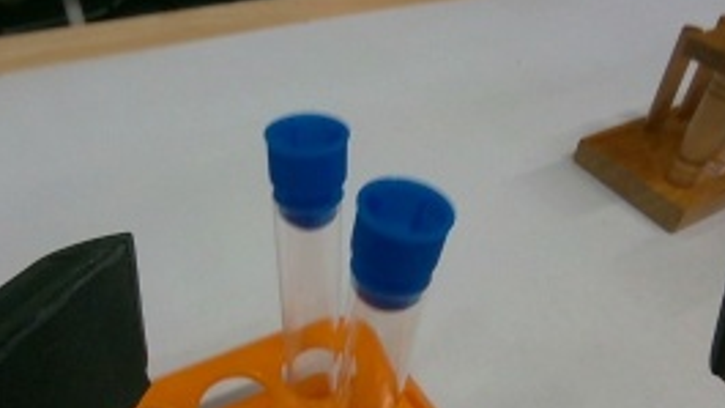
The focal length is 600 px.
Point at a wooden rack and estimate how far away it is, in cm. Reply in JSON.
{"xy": [660, 160], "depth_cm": 30.5}
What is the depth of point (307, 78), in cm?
37.1
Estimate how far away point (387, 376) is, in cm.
12.1
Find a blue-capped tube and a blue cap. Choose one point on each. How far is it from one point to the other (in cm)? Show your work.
Blue-capped tube: at (305, 135), depth ≈ 11.7 cm
Blue cap: at (406, 214), depth ≈ 9.9 cm
Offset across the image ≈ 2.5 cm
Depth offset = 11.7 − 9.9 = 1.8 cm
Total distance = √(offset across the image² + depth offset²) = √(2.5² + 1.8²) = 3.1 cm
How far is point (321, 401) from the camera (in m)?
0.15
